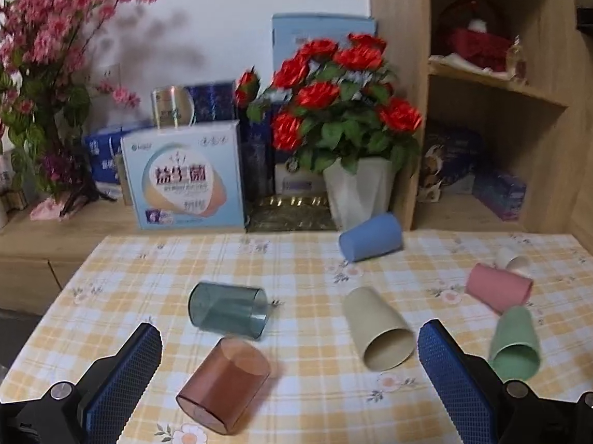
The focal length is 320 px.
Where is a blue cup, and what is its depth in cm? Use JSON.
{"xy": [371, 238], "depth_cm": 55.4}
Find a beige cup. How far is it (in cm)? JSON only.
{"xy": [378, 328], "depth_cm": 34.1}
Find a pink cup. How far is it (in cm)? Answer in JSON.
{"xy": [497, 287], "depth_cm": 41.5}
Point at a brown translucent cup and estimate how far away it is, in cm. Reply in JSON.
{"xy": [224, 385], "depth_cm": 28.9}
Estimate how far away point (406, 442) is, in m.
0.271
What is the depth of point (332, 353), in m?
0.392
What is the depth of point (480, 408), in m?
0.065
